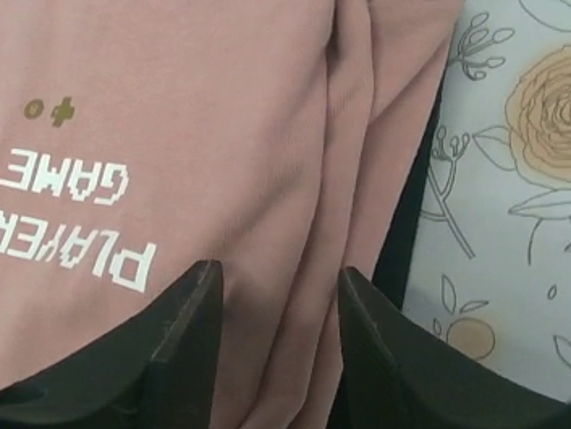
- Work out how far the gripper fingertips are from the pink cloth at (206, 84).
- 55 millimetres
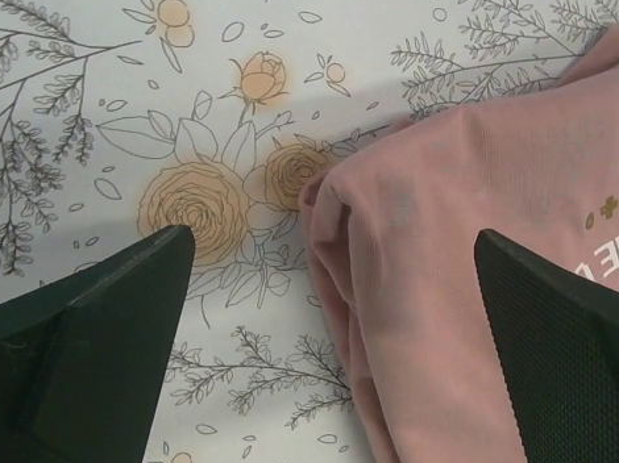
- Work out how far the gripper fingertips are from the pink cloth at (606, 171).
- 141 millimetres
